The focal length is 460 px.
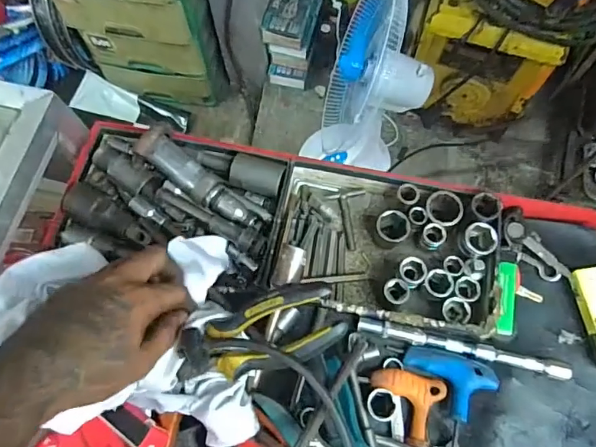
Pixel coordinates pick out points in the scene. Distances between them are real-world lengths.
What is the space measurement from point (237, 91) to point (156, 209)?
48.84 inches

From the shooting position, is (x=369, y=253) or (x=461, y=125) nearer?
(x=369, y=253)

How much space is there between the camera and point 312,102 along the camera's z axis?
4.980ft

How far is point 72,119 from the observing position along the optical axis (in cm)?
47.3

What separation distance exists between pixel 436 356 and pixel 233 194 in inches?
9.71

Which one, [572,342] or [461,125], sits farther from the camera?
[461,125]

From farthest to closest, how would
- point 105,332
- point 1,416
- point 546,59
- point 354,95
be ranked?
point 354,95 > point 546,59 > point 105,332 > point 1,416

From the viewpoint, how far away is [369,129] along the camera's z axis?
129.7 cm

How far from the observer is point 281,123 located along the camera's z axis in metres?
1.498

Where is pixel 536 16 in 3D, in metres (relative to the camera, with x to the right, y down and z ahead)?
(0.502, -0.436, 0.963)

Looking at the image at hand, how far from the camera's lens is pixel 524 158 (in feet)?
4.730

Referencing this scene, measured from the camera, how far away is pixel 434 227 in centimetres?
44.6

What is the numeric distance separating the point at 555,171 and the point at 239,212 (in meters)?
1.293

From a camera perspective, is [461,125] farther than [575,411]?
Yes

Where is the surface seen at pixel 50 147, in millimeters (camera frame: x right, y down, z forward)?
(-244, -75, 451)

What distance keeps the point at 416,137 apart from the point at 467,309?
45.34 inches

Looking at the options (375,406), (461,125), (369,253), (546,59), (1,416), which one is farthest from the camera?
(461,125)

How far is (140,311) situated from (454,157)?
1307mm

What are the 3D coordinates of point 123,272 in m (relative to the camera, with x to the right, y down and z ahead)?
(-0.131, 0.037, 0.344)

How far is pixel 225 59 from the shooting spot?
152.4cm

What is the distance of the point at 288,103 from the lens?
4.900 ft

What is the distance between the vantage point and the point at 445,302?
43.8cm

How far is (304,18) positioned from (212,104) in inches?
17.89
